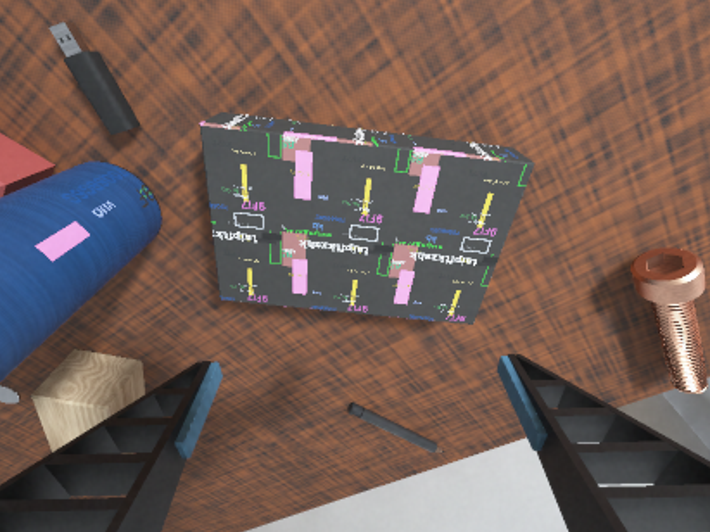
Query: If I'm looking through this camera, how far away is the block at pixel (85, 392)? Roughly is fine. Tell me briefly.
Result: The distance from the camera to the block at pixel (85, 392) is 24cm.
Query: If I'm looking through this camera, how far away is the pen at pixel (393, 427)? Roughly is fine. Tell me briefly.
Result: The distance from the camera to the pen at pixel (393, 427) is 30cm.
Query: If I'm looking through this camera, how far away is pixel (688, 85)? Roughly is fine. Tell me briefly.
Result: The distance from the camera to pixel (688, 85) is 16cm.
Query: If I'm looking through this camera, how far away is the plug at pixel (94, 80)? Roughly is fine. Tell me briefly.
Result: The distance from the camera to the plug at pixel (94, 80) is 15cm.
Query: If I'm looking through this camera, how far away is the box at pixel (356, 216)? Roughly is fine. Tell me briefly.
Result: The distance from the camera to the box at pixel (356, 216) is 17cm.
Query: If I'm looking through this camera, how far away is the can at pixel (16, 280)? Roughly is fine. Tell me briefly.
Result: The distance from the camera to the can at pixel (16, 280) is 12cm.
